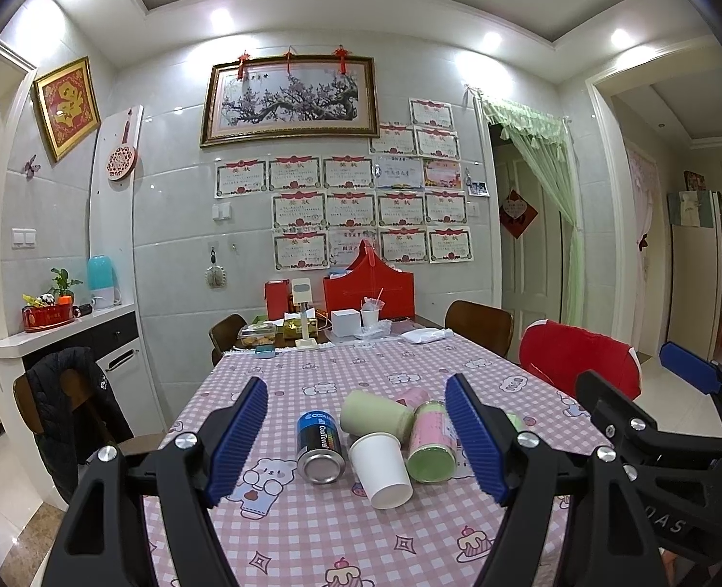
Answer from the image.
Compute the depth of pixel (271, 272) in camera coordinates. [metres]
approximately 1.45 m
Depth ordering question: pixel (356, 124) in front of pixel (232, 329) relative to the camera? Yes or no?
no
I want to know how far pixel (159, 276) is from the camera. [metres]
approximately 1.33 m
